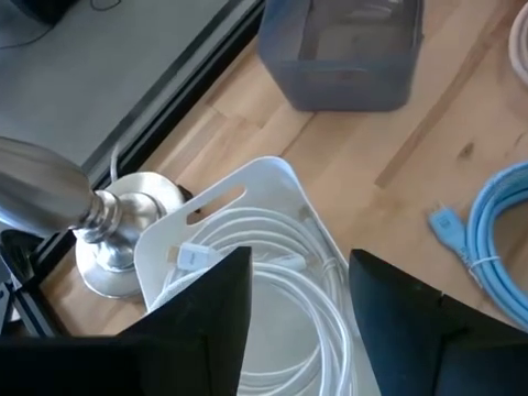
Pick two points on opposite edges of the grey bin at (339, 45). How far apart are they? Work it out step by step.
True span ≈ 12.7 cm
Opposite edges: (260, 55), (417, 55)
Apparent span = 417 − 260 = 157 px
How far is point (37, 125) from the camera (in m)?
1.92
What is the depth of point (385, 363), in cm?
8.1
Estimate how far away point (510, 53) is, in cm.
31.4
